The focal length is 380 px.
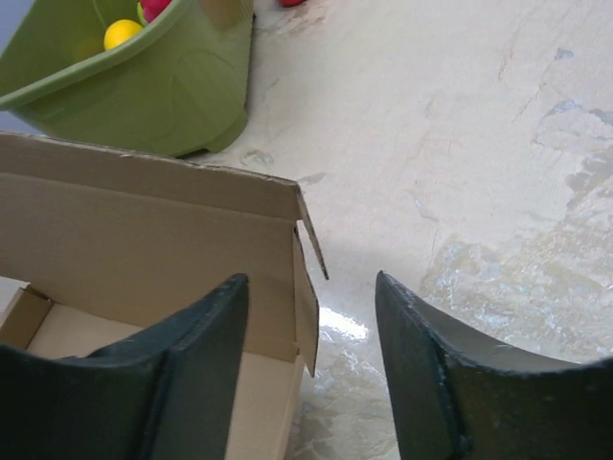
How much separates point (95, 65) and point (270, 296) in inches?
11.82

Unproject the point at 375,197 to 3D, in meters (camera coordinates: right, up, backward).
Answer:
(0.060, 0.037, -0.366)

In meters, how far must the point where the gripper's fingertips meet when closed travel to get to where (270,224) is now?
0.03

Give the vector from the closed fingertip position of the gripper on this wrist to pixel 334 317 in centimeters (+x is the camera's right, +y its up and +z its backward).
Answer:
(1.9, -5.2, -17.5)

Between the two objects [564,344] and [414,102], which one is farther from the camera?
[414,102]

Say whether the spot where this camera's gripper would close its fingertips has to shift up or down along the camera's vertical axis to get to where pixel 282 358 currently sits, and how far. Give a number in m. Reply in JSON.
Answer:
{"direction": "down", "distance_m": 0.069}

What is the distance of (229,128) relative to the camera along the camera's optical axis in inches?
18.22

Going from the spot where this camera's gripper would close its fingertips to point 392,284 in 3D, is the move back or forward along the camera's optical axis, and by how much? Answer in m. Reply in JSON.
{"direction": "back", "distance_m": 0.022}

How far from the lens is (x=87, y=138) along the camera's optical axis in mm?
432

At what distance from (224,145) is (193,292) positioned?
0.31 metres

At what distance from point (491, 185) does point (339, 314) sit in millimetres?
175

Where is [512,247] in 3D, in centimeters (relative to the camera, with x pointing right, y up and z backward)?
(15.8, -1.0, -29.9)

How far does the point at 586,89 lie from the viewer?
341mm

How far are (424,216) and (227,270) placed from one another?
0.22 metres

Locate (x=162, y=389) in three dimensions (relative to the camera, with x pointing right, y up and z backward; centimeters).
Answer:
(-2.7, -2.7, -6.6)

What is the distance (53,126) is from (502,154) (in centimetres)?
46.7

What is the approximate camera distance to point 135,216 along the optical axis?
15.6 cm

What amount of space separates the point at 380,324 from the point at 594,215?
249mm

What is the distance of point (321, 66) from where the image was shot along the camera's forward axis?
0.49 meters

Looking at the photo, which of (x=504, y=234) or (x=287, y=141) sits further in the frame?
(x=287, y=141)

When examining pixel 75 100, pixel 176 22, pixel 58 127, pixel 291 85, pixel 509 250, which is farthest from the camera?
pixel 291 85

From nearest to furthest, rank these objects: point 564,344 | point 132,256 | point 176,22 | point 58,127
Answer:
point 132,256, point 564,344, point 176,22, point 58,127

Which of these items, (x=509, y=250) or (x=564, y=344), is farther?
(x=509, y=250)

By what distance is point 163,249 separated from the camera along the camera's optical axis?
0.17m

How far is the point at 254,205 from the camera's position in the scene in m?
0.13

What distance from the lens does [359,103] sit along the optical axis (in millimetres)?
436

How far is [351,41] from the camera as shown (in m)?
0.49
